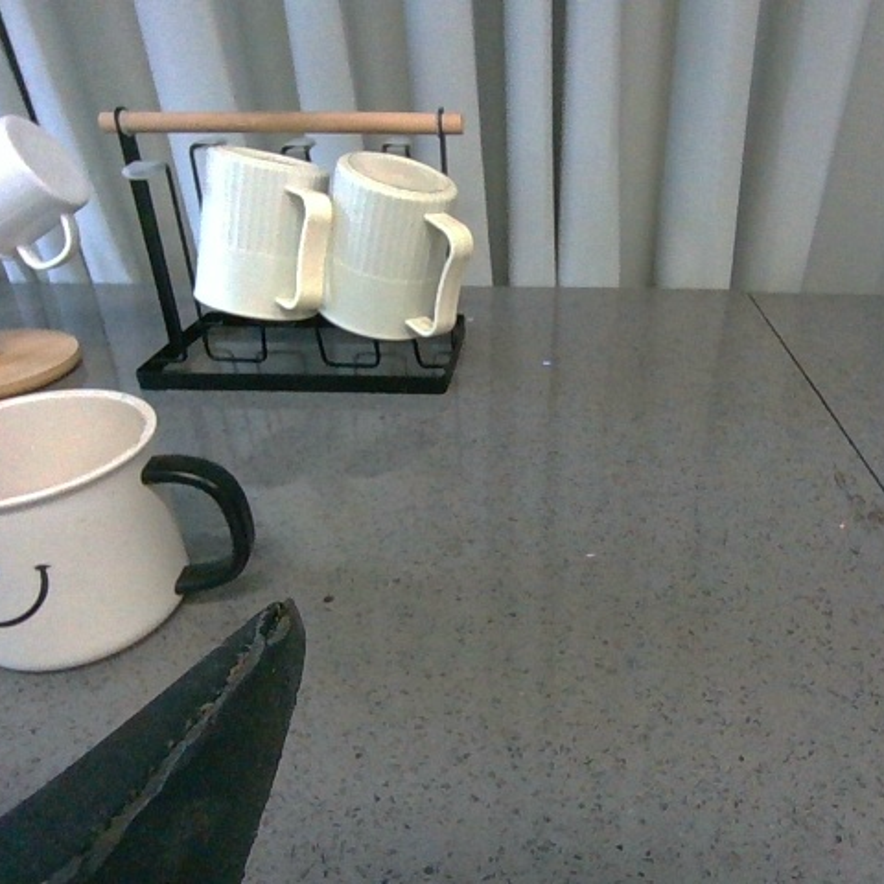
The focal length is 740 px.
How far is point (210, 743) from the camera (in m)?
0.075
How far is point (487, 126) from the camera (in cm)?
69.8
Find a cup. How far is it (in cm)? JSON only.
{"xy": [48, 525], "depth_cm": 26.4}
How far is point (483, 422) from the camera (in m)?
0.494
